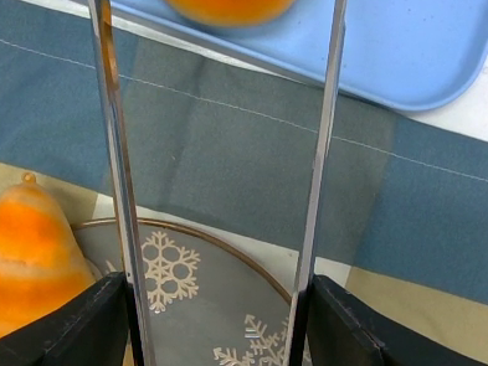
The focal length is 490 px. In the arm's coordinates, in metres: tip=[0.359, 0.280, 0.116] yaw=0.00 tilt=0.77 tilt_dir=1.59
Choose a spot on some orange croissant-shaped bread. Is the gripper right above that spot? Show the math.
Orange croissant-shaped bread: pixel (30, 266)
Going straight down, the gripper lands at: (223, 242)
Offset right in the image: about -0.081 m
Offset up in the image: about -0.005 m
Image right, in the arm's axes = (cos(yaw), sin(yaw)) = (cos(0.00), sin(0.00)) = (1.000, 0.000)
Image up, in the arm's axes = (-sin(yaw), cos(yaw)) = (0.000, 1.000)
Move = offset right * image right + offset up * image up = -0.081 * (1.000, 0.000) + (-0.005) * (0.000, 1.000) = (-0.081, -0.005) m
Goal = tip + move = (0.359, 0.280) + (-0.081, -0.005) = (0.278, 0.275) m
Length of the move = sqrt((-0.081)^2 + (-0.005)^2) = 0.081 m
Lined up (within 0.02 m)? 0.081 >= 0.02, so no
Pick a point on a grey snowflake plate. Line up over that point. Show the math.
Grey snowflake plate: pixel (217, 307)
Going straight down, the gripper lands at: (223, 242)
Offset right in the image: about -0.003 m
Offset up in the image: about -0.034 m
Image right, in the arm's axes = (cos(yaw), sin(yaw)) = (cos(0.00), sin(0.00)) = (1.000, 0.000)
Image up, in the arm's axes = (-sin(yaw), cos(yaw)) = (0.000, 1.000)
Move = offset right * image right + offset up * image up = -0.003 * (1.000, 0.000) + (-0.034) * (0.000, 1.000) = (-0.003, -0.034) m
Goal = tip + move = (0.359, 0.280) + (-0.003, -0.034) = (0.356, 0.246) m
Length of the move = sqrt((-0.003)^2 + (-0.034)^2) = 0.034 m
Already lined up (within 0.02 m)? 0.034 >= 0.02, so no
